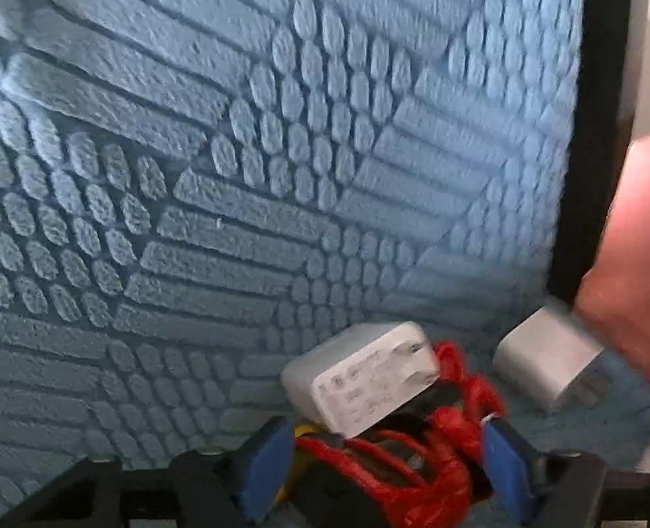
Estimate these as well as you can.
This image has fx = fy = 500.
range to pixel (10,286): 11.3 centimeters.
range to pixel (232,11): 11.2 centimeters.
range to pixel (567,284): 24.0 centimeters.
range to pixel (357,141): 14.7 centimeters.
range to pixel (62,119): 10.5 centimeters.
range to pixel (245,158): 13.4 centimeters.
